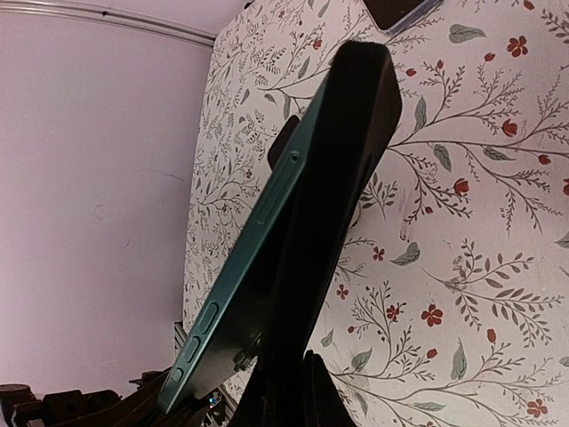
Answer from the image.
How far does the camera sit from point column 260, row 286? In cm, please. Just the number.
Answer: 8.5
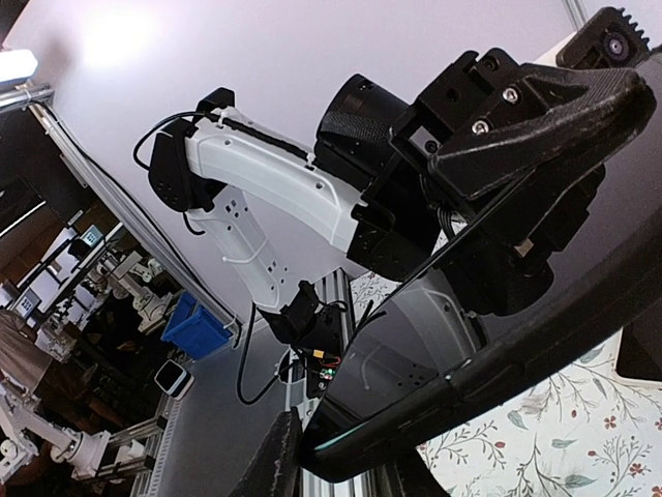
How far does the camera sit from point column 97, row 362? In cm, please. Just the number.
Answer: 272.7
